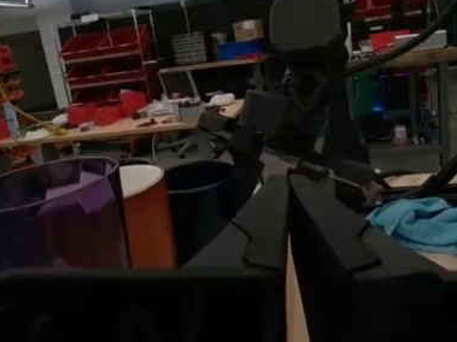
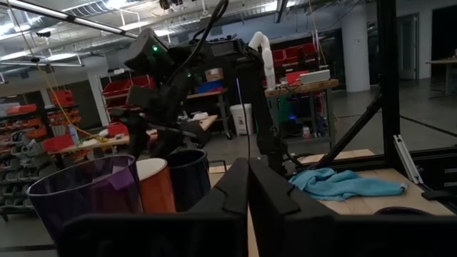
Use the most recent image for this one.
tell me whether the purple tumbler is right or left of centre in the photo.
Left.
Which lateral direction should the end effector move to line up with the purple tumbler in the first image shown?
Left.
